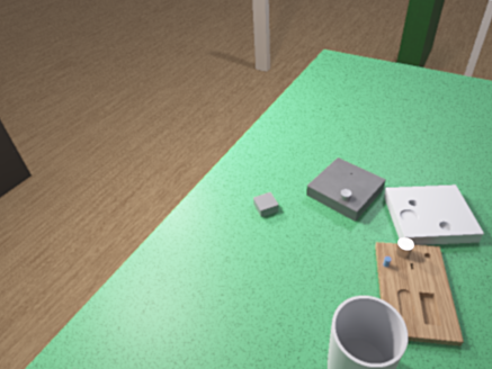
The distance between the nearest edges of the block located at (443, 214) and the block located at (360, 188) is 1 centimetre.
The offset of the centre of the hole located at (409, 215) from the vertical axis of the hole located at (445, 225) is 6 centimetres.
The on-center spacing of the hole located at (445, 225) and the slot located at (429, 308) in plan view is 16 centimetres.
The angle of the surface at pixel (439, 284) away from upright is 90°.
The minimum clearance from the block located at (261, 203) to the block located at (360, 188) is 7 centimetres.
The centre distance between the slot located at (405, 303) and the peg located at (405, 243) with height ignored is 10 centimetres.
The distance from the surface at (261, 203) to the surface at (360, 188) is 19 centimetres.
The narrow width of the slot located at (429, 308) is 2 centimetres.
